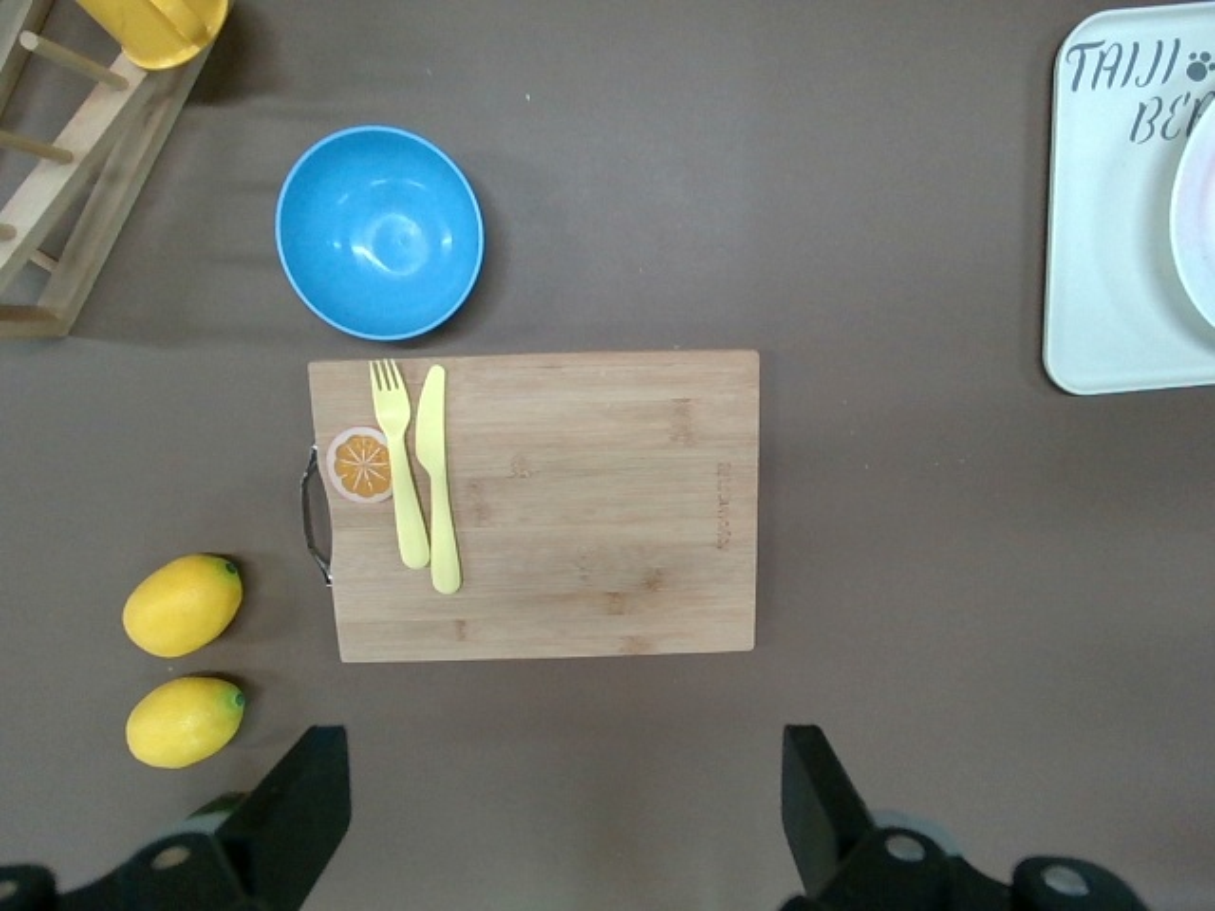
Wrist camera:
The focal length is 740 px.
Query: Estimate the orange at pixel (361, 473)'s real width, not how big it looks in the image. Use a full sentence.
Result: Side to side, the width of the orange at pixel (361, 473) is about 1.8 inches.
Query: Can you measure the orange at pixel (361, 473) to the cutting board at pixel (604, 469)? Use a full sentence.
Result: distance from the orange at pixel (361, 473) to the cutting board at pixel (604, 469) is roughly 7.1 inches
